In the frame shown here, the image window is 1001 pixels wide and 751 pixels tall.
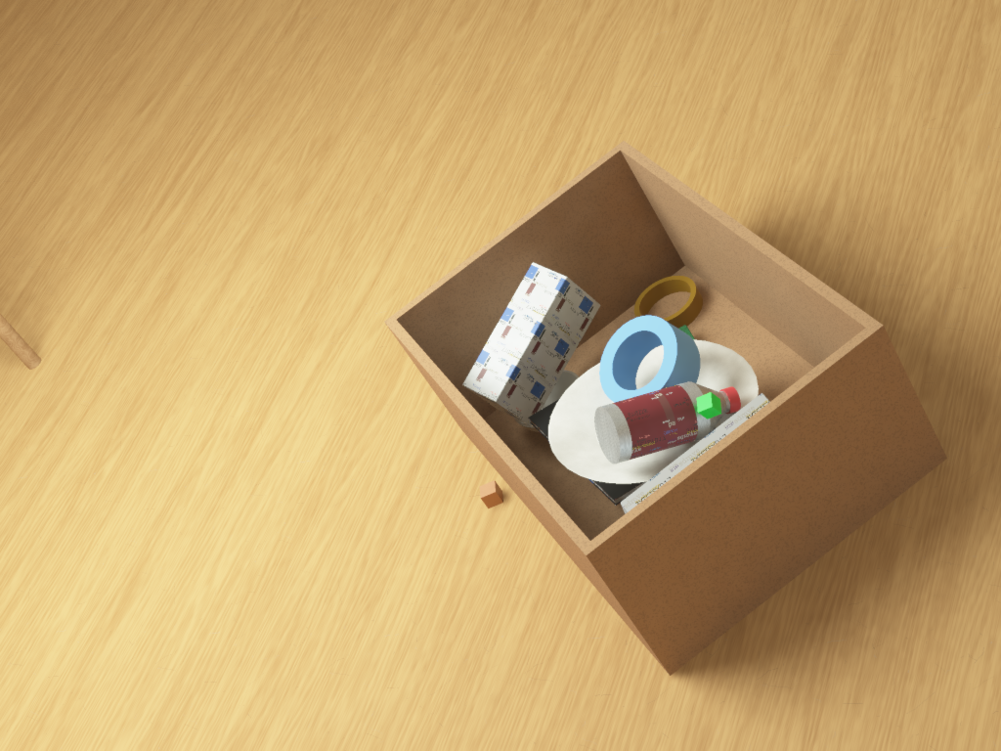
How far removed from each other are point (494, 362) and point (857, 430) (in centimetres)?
53.9

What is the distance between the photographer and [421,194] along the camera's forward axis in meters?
2.98

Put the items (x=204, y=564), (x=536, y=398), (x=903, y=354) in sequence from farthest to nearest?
(x=204, y=564) > (x=536, y=398) > (x=903, y=354)

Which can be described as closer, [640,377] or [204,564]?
[640,377]

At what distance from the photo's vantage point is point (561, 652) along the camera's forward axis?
6.936ft

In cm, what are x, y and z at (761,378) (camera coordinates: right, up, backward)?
(33.1, -0.4, -227.4)

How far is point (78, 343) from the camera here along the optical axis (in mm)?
3184

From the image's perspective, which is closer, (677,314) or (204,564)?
(677,314)

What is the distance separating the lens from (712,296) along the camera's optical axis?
2.44m

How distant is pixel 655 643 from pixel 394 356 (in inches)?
33.58

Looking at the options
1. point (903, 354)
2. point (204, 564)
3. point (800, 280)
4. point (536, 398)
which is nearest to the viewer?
point (800, 280)

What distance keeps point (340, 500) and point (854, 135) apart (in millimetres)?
887

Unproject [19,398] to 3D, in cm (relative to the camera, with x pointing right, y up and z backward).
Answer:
(-84.2, -4.0, -314.9)

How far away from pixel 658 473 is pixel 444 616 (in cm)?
41.5

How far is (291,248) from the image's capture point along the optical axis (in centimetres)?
306.2

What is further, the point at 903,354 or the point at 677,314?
the point at 677,314

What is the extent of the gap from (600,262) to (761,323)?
9.80 inches

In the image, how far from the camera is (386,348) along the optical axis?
2.72m

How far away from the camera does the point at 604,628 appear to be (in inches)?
83.02

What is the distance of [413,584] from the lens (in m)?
2.32

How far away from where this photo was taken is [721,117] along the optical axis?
272.5cm

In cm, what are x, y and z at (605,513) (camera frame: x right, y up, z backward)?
(13.1, -17.2, -223.8)

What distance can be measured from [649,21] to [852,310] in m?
1.20
